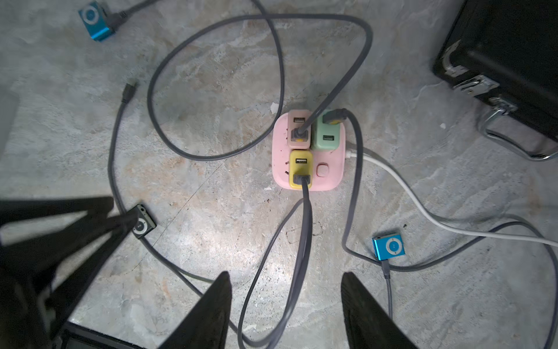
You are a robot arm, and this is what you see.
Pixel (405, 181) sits 30 cm from the camera.
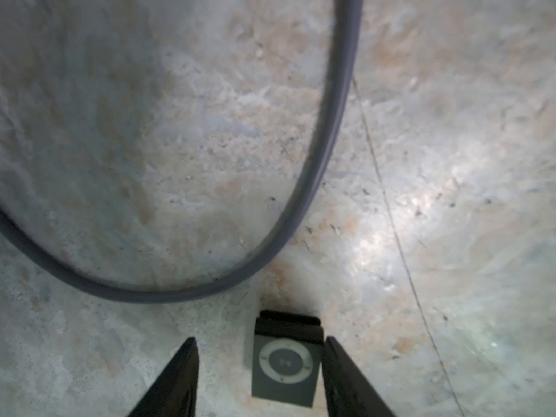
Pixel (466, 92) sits 7 cm from the camera.
